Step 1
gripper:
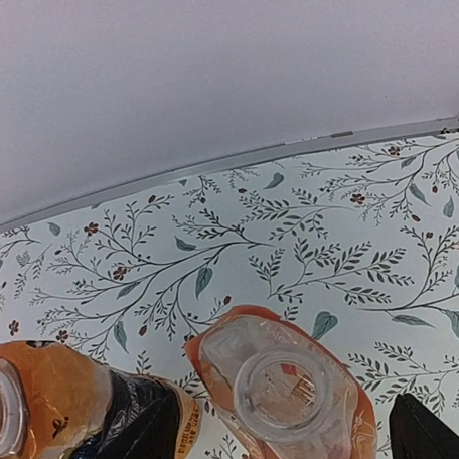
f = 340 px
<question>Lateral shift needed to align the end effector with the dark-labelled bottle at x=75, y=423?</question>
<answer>Left: 0.073 m.</answer>
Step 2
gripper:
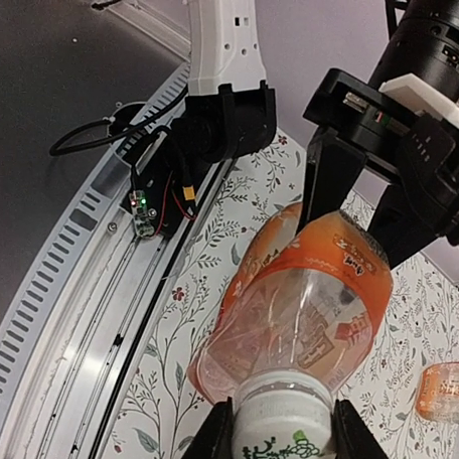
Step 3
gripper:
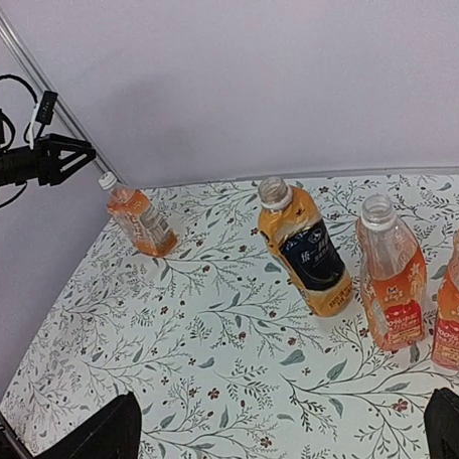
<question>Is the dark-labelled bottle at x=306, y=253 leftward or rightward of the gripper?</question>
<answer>Right.</answer>
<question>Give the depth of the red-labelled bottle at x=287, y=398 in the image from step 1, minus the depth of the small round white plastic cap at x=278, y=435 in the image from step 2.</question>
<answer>0.055 m.</answer>
